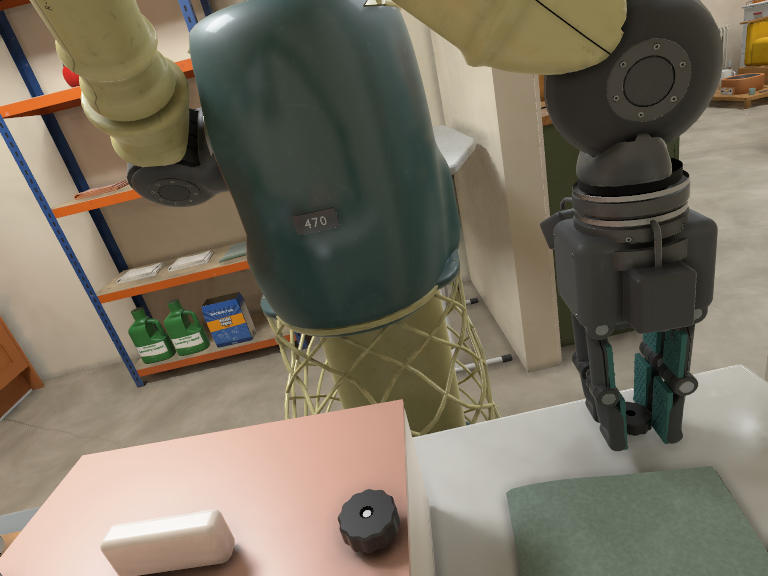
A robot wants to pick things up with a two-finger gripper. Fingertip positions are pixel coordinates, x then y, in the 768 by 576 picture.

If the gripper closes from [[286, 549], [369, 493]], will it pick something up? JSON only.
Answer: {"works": false, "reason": "slips"}

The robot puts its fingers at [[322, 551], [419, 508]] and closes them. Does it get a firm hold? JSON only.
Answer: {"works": true}

